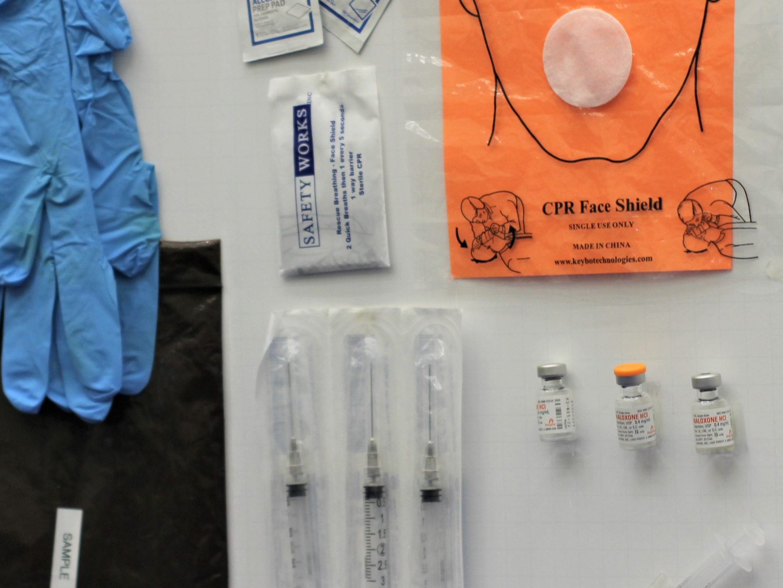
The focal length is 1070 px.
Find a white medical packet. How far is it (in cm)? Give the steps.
Location: (328, 171)
Opposite edges: (324, 73), (335, 269)
Apparent size = √((335 − 324)² + (269 − 73)²) = 196 px
Actual size ≈ 9.0 cm
Depth = focal length × actual size ÷ apparent size = 1070 × 9.0 ÷ 196 = 49.1 cm
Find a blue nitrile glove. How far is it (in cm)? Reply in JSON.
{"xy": [111, 214], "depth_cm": 49.7}
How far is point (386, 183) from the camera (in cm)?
49.2
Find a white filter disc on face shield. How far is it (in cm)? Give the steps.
Location: (587, 57)
Opposite edges: (585, 106), (588, 7)
Apparent size = √((588 − 585)² + (106 − 7)²) = 99 px
Actual size ≈ 4.4 cm
Depth = focal length × actual size ÷ apparent size = 1070 × 4.4 ÷ 99 = 47.6 cm
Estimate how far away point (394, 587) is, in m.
0.488
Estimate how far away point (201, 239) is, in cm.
50.3
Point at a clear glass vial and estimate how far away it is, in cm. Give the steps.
Location: (634, 409)
Opposite edges: (630, 364), (638, 450)
Apparent size = √((638 − 630)² + (450 − 364)²) = 86 px
Actual size ≈ 3.7 cm
Depth = focal length × actual size ÷ apparent size = 1070 × 3.7 ÷ 86 = 46.0 cm
